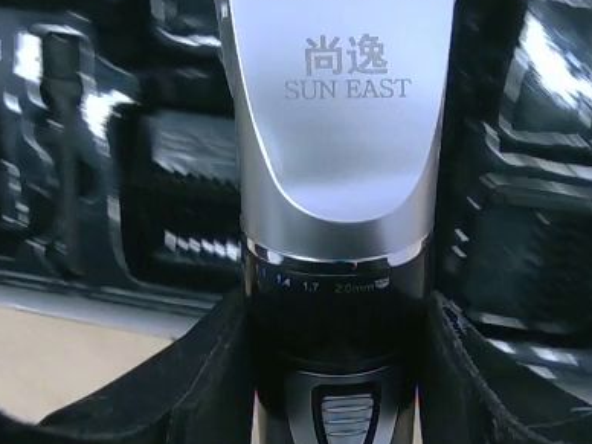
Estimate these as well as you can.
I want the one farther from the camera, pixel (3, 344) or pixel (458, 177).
pixel (3, 344)

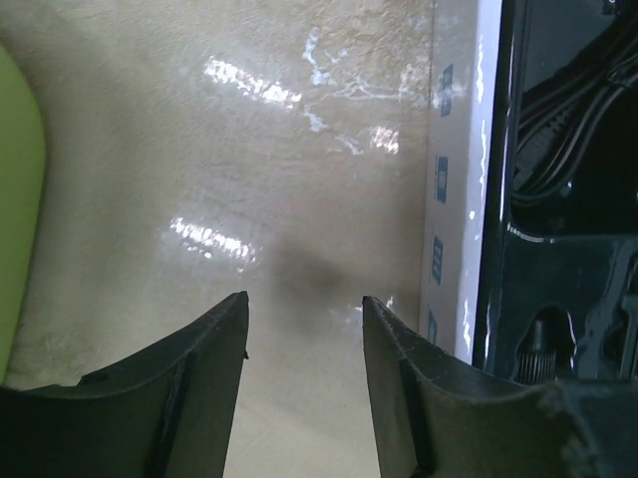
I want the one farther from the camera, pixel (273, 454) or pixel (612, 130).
pixel (273, 454)

